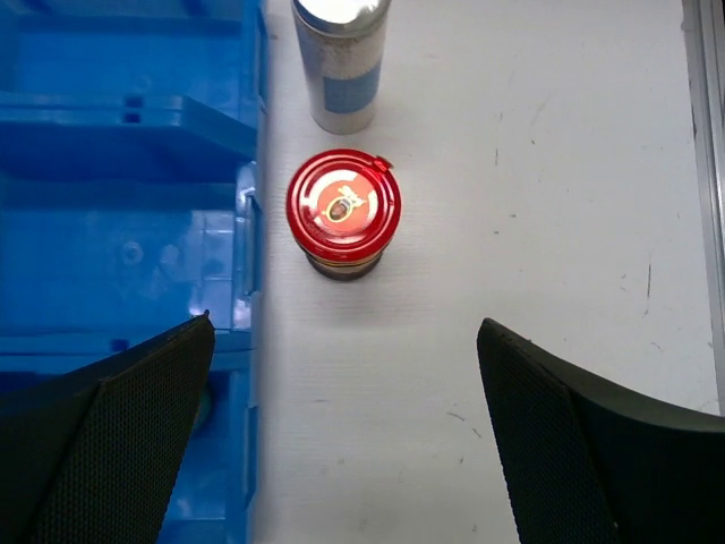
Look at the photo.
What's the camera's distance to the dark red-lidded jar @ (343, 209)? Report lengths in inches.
9.8in
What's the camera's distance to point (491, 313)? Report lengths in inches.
15.1in
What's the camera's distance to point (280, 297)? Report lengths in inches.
14.8in
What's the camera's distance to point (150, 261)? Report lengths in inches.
14.7in
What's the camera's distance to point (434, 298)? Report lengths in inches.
15.0in
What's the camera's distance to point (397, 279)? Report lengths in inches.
15.1in
